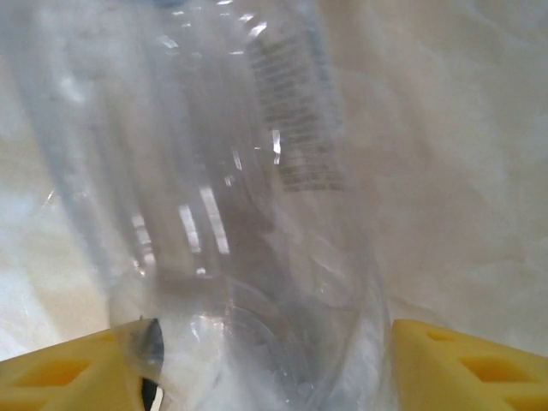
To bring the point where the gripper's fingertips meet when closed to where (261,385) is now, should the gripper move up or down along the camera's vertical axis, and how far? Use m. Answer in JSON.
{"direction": "down", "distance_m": 0.022}

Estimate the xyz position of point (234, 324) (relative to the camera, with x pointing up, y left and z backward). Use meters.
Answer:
(-0.036, 0.013, -0.106)

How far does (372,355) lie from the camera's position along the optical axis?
0.355ft

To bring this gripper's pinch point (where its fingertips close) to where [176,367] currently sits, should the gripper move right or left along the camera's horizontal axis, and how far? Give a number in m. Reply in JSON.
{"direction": "left", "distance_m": 0.033}

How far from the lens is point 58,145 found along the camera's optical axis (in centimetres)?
9.7

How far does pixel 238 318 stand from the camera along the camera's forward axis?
0.106m

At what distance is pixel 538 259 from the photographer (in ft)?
0.330

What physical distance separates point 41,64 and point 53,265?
6.0 centimetres

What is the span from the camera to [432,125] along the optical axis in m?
0.093

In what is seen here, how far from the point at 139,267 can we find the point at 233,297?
0.101ft

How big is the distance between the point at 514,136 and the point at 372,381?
0.086 meters

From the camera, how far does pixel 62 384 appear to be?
7.1cm

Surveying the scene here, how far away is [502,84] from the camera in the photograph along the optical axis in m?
0.090

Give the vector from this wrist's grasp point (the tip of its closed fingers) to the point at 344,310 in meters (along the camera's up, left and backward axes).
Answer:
(0.004, -0.021, -0.012)

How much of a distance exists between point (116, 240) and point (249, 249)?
0.041 m

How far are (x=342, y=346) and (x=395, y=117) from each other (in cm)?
7.2

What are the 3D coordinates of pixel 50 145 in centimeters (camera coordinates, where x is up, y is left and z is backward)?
(1.8, 6.5, -9.7)

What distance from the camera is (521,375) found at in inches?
2.55

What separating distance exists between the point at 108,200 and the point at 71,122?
24 millimetres

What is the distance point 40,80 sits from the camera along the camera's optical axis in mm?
93

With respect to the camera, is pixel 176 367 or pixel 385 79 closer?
pixel 385 79

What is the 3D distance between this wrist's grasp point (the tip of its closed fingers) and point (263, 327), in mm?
14

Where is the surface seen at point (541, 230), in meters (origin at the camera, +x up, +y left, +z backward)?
(-0.006, -0.079, -0.099)
